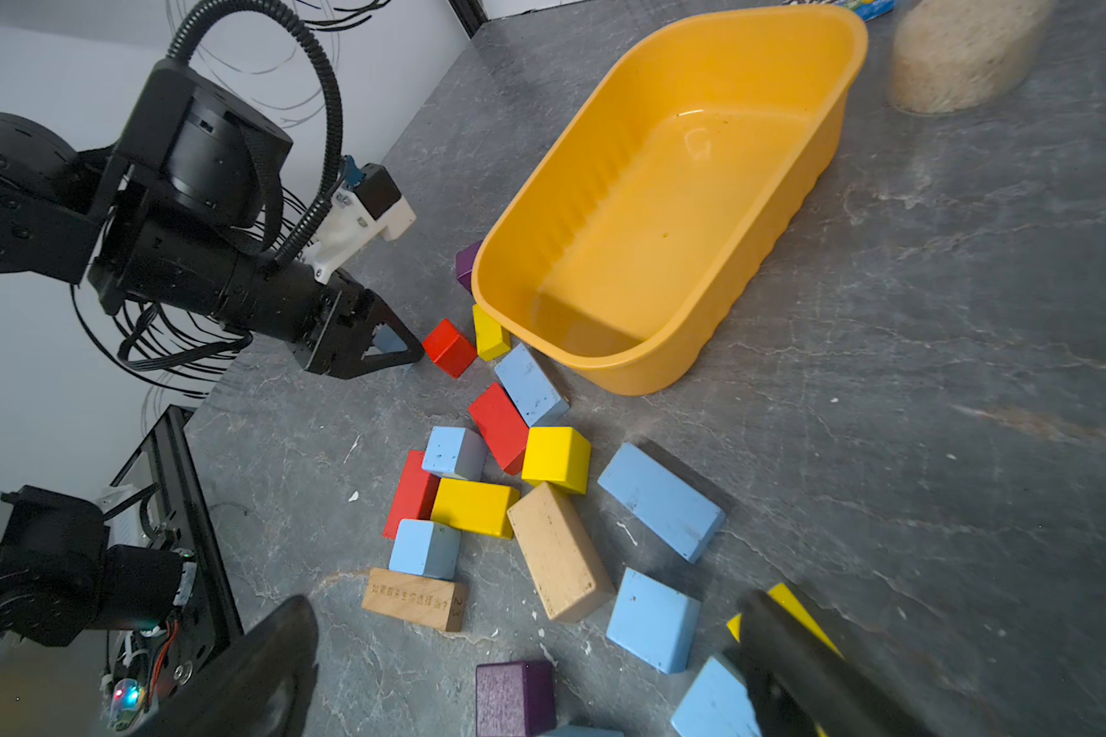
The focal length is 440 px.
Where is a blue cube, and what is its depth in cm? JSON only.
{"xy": [653, 612], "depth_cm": 19.2}
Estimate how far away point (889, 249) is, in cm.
23.6
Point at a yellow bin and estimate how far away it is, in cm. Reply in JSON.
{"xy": [636, 233], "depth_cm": 32.7}
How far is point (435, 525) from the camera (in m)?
0.273
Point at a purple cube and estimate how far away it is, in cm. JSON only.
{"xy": [515, 687], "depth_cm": 20.7}
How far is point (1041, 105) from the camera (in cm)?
22.8
